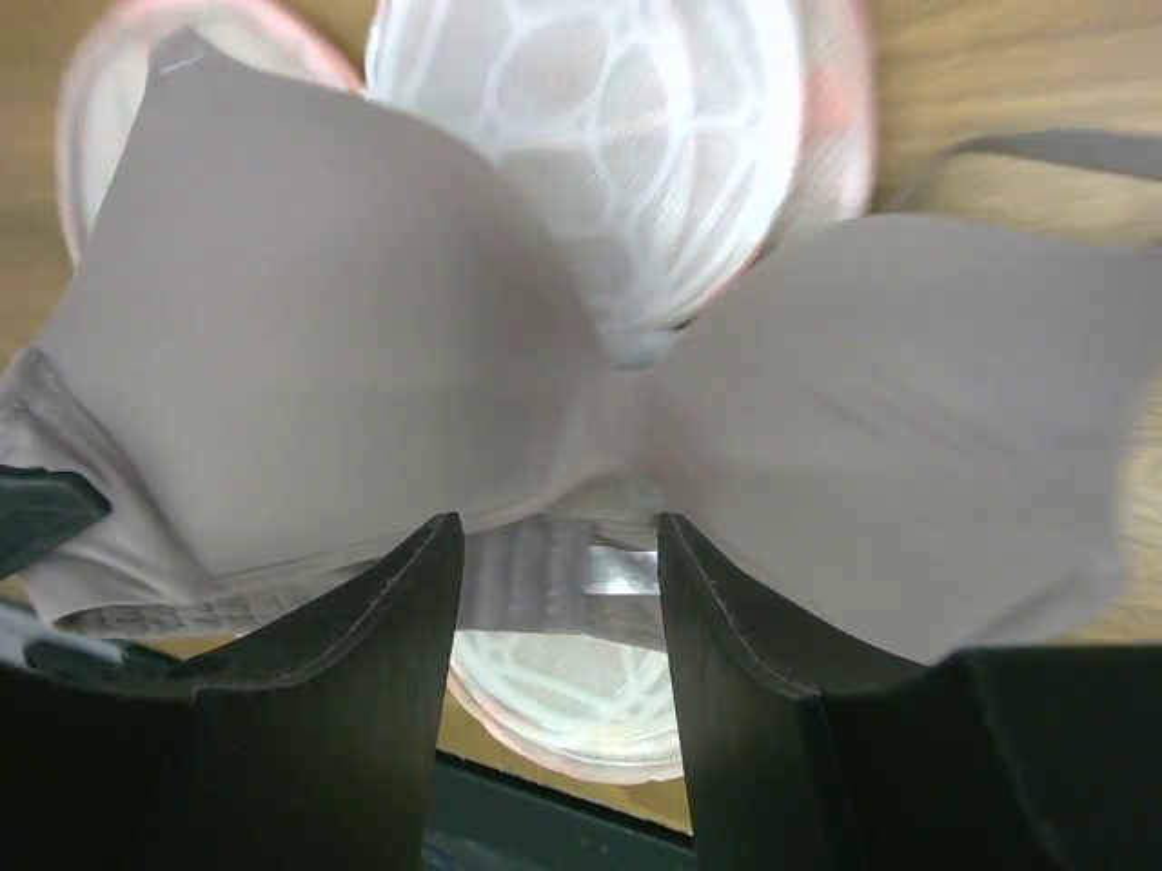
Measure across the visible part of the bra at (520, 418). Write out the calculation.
Real span: about 30.3 cm
Endpoints: (54, 312), (1118, 554)
Span in the image = sqrt((1118 - 54)^2 + (554 - 312)^2) = 1091 px
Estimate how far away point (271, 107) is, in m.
0.18
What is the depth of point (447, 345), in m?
0.19
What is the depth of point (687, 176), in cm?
22.6
